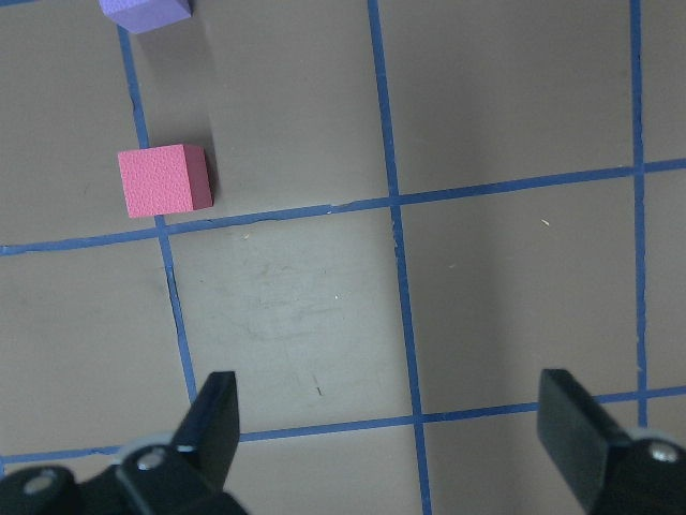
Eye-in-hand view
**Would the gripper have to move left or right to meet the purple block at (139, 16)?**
Left, no doubt.

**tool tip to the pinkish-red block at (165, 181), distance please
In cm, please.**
About 35.0 cm from the pinkish-red block at (165, 181).

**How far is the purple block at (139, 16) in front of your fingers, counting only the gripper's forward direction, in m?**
Around 0.322 m forward.

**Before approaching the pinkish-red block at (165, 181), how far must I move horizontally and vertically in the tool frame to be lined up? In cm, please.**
Go 18.3 cm left and 4.4 cm up.

